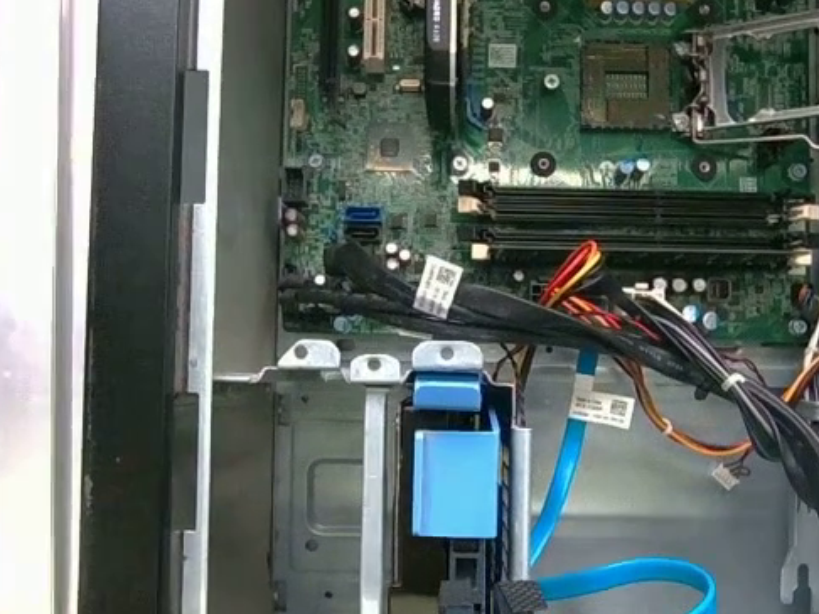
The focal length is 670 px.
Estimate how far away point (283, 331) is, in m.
0.313
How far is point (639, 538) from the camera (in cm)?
32.1
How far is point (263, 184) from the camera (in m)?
0.281
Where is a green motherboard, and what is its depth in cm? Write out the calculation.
Location: (553, 123)
Edges: (286, 139), (805, 143)
Size in the image = sqrt((805 - 286)^2 + (143 - 139)^2) = 519 px
True size: about 24.1 cm
Depth = focal length * true size / size in the image = 670 * 24.1 / 519 = 31.1 cm
